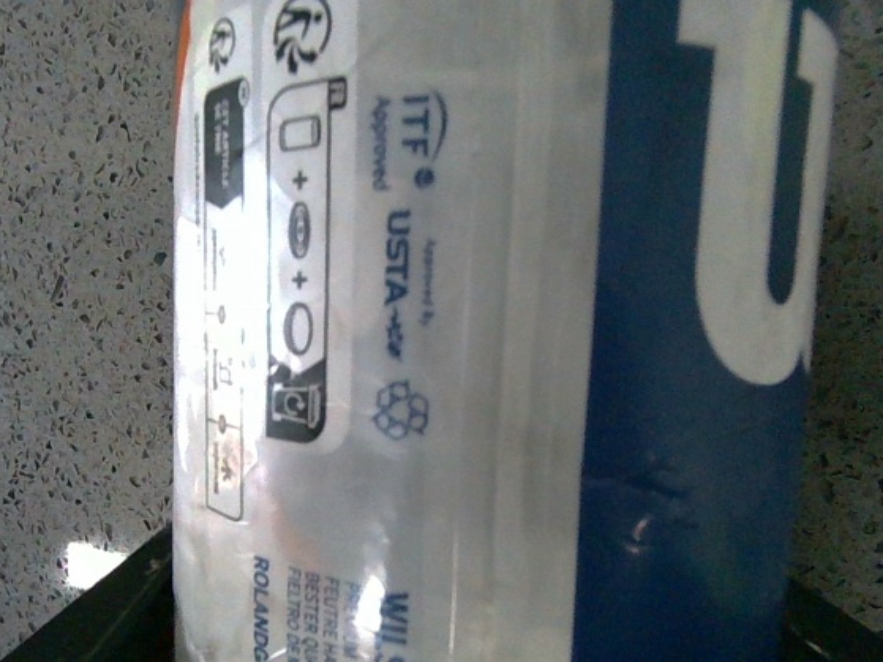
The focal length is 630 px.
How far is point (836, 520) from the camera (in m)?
0.10
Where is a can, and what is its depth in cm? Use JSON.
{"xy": [572, 528], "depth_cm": 5.7}
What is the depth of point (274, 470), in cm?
6.3
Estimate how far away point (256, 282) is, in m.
0.06
